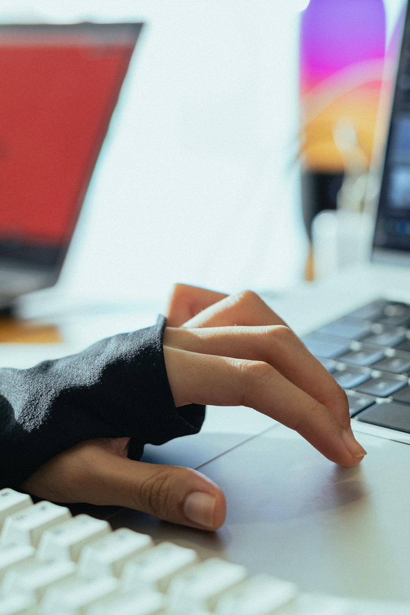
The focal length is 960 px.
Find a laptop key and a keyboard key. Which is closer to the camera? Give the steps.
Laptop key: at (345, 330), depth: about 35.1 cm
Keyboard key: at (157, 568), depth: about 19.6 cm
Comparison: 19.6 < 35.1
Closer to the camera: keyboard key
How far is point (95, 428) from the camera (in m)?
0.25
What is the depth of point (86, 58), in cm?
46.1
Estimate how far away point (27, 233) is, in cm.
47.0
